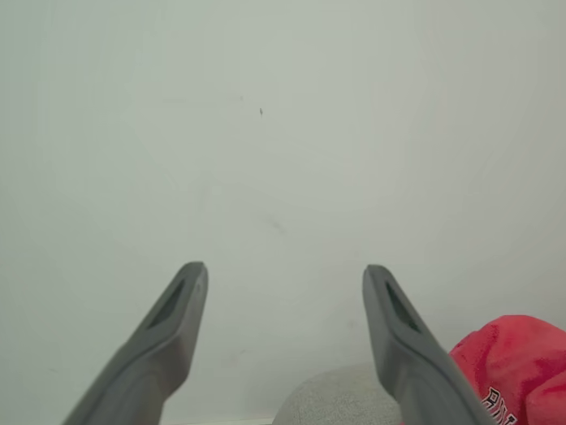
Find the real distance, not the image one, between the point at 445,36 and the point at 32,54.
About 532 millimetres

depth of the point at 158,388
About 75 millimetres

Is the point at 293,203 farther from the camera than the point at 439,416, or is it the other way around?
The point at 293,203

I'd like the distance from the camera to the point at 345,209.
About 592 millimetres

